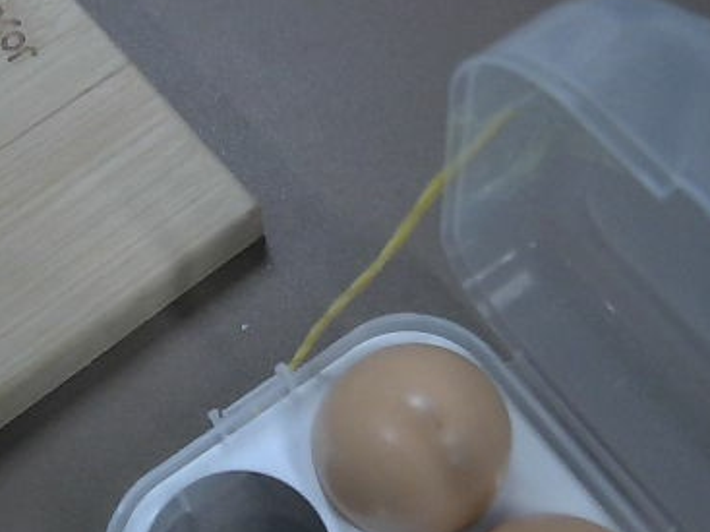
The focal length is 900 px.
What distance is the point at [295, 105] from the camera at? Report lengths in mm. Just the number.
Answer: 280
camera to the point at [95, 182] distance pls
Report lengths in mm. Just the number.
Answer: 248
Tell me: the point at [343, 163] or the point at [395, 486], which is nearer the camera?
Answer: point at [395, 486]
Looking at this photo, what's the depth of the point at [289, 140]? Report lengths in mm. Just the number.
Answer: 275
